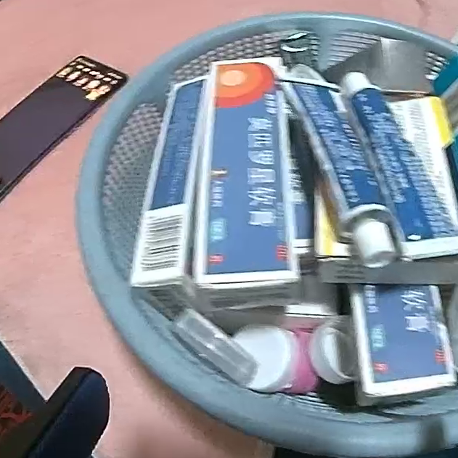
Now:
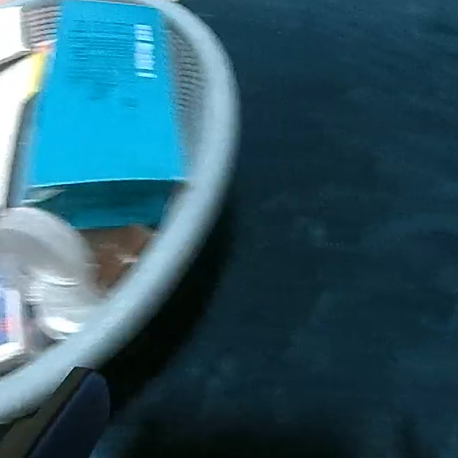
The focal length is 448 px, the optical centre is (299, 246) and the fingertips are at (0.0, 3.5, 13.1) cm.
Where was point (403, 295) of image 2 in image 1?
out of view
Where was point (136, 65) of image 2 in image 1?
out of view
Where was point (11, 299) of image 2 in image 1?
[442, 333]
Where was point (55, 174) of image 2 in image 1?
out of view
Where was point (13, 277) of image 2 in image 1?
[444, 313]
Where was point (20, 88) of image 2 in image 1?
[433, 131]
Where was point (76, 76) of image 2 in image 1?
out of view
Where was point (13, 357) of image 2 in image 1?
[436, 389]
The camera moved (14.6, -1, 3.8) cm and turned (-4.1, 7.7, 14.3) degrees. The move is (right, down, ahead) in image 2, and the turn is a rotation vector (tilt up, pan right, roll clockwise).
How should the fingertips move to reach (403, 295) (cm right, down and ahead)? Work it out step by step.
In image 1: out of view, so can't triangulate
Estimated depth ≈ 20.8 cm
Right of the camera = (x - centre x) × depth / focal length = (403 - 299) × 20.8 / 448 = 4.8 cm
Down from the camera = (y - centre y) × depth / focal length = (295 - 246) × 20.8 / 448 = 2.3 cm
From the fingertips = (right, down, depth) - fingertips = (4.8, 2.3, 20.8) - (0.0, 3.5, 13.1) = (4.8, -1.2, 7.7) cm
Between the fingers? no
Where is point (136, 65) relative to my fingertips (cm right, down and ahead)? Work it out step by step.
In image 1: out of view, so can't triangulate
Estimated depth ≈ 16.9 cm
Right of the camera ≈ -6.9 cm
Down from the camera ≈ -7.6 cm
From the fingertips = (right, down, depth) - fingertips = (-6.9, -7.6, 16.9) - (0.0, 3.5, 13.1) = (-6.9, -11.1, 3.8) cm
Between the fingers? no
